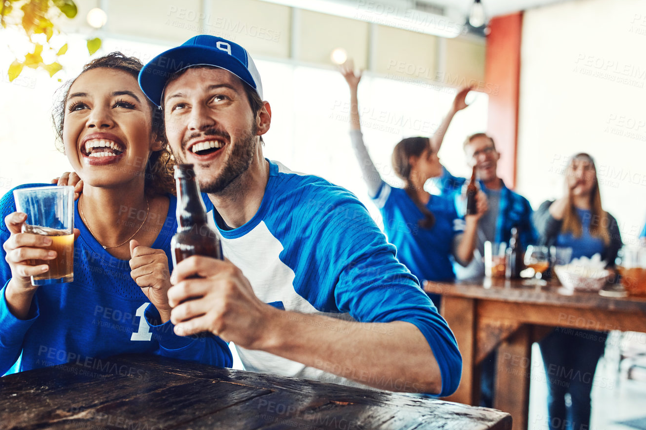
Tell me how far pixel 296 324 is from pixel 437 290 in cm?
176

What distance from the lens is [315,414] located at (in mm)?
1008

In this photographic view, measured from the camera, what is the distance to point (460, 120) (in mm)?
8189

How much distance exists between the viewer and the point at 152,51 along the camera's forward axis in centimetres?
614

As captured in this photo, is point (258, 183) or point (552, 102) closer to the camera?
point (258, 183)

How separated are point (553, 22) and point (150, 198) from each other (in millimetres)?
6549

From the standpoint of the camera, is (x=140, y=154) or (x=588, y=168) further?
(x=588, y=168)

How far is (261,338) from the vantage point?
3.56 feet

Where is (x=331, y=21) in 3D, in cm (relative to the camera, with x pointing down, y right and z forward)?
(-210, 10, 700)

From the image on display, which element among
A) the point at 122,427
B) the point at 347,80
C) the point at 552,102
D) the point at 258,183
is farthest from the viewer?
the point at 552,102

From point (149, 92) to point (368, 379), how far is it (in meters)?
0.83

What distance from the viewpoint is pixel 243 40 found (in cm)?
640

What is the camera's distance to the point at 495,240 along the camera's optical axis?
3.45 m

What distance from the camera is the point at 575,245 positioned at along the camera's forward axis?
319 centimetres

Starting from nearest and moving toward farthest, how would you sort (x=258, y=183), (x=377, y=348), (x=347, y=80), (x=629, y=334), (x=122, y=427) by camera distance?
(x=122, y=427) → (x=377, y=348) → (x=258, y=183) → (x=347, y=80) → (x=629, y=334)

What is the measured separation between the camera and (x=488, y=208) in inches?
136

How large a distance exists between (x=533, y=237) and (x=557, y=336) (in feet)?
1.97

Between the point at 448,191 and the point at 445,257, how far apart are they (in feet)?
1.61

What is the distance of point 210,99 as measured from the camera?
1457 millimetres

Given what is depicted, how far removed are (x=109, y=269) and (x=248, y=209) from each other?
0.36m

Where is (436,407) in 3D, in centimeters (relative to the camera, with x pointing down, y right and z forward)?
(32, 19, 105)

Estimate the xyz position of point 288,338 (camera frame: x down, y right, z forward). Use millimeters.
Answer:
(215, -59, 1115)

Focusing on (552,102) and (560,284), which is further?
(552,102)
